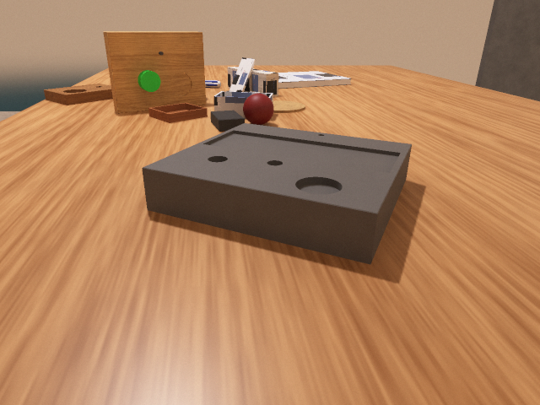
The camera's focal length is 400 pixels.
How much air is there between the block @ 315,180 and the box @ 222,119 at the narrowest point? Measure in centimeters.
10.2

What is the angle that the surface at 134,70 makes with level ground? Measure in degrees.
89

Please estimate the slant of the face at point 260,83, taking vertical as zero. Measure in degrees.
0

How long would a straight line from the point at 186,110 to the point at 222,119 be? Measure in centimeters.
14.0

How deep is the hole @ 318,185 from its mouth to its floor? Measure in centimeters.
0.5

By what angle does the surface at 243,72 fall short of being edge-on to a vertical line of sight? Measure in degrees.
28

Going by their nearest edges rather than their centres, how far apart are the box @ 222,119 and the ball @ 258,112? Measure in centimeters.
0.6

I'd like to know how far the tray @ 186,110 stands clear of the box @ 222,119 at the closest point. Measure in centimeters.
3.5

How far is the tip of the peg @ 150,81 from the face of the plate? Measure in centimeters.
1.4

